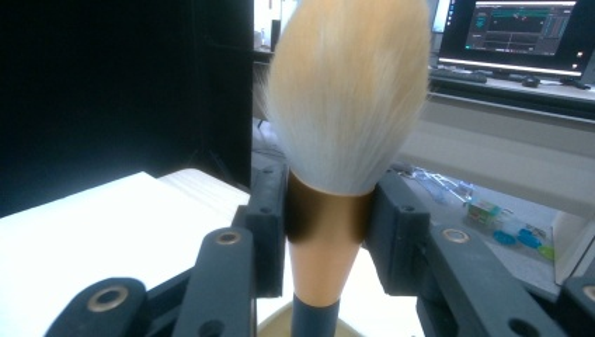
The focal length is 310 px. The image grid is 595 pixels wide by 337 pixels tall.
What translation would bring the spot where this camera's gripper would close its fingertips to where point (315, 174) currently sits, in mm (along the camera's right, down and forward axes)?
(-4, -5, -31)

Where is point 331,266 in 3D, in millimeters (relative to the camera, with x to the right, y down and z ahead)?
(11, 32, 100)

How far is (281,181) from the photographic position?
9.5 centimetres

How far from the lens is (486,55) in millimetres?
1454

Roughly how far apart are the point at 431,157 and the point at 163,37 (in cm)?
124.8

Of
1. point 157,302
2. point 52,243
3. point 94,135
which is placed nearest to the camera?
point 157,302

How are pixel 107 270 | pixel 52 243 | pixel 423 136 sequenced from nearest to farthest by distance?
pixel 107 270
pixel 52 243
pixel 423 136

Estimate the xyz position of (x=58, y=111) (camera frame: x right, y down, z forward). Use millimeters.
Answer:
(-801, -191, 1017)

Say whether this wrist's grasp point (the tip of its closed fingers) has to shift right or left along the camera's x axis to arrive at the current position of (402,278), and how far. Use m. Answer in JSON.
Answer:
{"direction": "right", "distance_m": 0.019}

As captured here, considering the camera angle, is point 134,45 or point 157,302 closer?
point 157,302

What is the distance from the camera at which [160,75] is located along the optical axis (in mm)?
1256

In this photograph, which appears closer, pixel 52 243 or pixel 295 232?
pixel 295 232

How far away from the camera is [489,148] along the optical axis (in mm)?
1226

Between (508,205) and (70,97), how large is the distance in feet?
7.239

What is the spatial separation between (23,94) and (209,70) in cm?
62.6

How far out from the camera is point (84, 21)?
100.2cm

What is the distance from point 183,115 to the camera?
1396mm

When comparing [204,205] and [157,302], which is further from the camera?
[204,205]

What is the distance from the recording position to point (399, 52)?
0.066 m

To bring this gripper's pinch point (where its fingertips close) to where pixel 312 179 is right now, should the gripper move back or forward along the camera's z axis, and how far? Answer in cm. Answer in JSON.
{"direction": "back", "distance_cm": 3.0}

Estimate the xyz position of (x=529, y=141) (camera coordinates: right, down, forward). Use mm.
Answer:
(876, -103, 1140)

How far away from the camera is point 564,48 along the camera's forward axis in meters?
1.272

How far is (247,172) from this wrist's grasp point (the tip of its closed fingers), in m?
1.371

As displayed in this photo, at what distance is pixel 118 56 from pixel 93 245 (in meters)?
0.992

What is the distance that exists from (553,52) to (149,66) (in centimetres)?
169.4

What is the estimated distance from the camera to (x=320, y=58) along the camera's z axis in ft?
0.215

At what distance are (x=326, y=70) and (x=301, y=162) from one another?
0.082 feet
